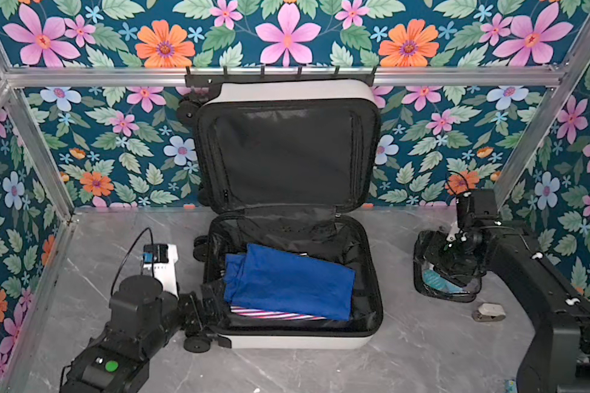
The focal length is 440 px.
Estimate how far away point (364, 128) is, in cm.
88.7
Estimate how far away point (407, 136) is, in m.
1.084
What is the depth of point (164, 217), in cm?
121.1
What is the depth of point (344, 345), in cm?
94.3
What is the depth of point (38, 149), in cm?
107.2
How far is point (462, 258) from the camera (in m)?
0.770
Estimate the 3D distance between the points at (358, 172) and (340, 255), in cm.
20.3
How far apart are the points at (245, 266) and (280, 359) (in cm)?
21.9
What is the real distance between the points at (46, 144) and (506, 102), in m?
1.092
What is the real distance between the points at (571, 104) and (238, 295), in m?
0.826
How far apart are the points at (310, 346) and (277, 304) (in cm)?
11.6
